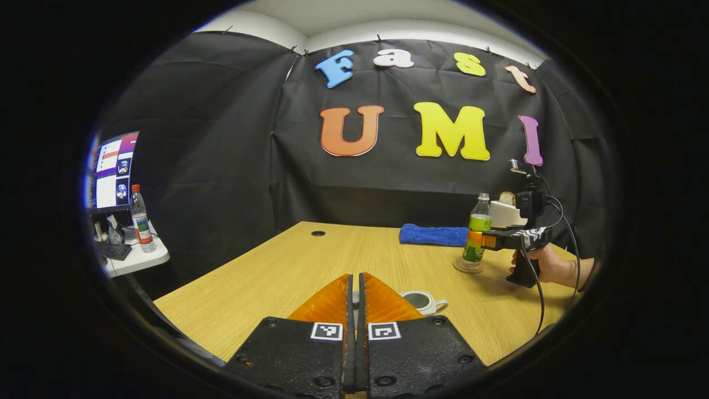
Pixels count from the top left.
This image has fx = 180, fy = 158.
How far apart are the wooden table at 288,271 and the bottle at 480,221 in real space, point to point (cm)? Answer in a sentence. As the crow flies, the wooden table at 288,271 to the bottle at 480,221 is 45.5 centimeters.
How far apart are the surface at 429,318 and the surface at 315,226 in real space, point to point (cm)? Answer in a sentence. As the crow flies, the surface at 429,318 to the surface at 315,226 is 72.2 centimeters.
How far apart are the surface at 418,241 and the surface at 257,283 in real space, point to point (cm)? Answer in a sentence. As the crow flies, the surface at 418,241 to the surface at 257,283 is 48.7 centimeters.
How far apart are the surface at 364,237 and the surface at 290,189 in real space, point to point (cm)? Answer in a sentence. As the crow flies, the surface at 364,237 to the surface at 290,189 is 48.7 centimeters.
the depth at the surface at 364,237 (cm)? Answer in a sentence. Seen from the camera, the surface at 364,237 lies at a depth of 63.1 centimeters.
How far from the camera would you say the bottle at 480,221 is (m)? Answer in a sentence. The distance between the lens and the bottle at 480,221 is 0.325 meters.
